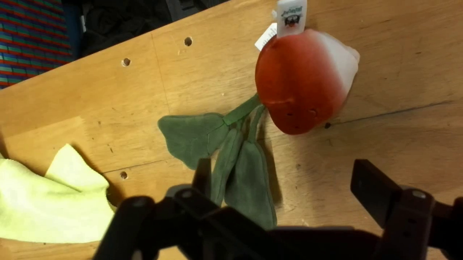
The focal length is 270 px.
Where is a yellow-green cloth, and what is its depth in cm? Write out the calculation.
Pixel: (54, 206)
Edges: (57, 152), (57, 243)
Size in the image = 243 - 152 = 91 px
Physical size: about 11.3 cm
Distance = focal length * physical size / size in the image = 270 * 11.3 / 91 = 33.5 cm
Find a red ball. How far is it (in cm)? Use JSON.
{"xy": [304, 83], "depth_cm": 17.9}
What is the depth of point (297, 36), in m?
0.179
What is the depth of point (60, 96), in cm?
33.9
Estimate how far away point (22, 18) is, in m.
1.038
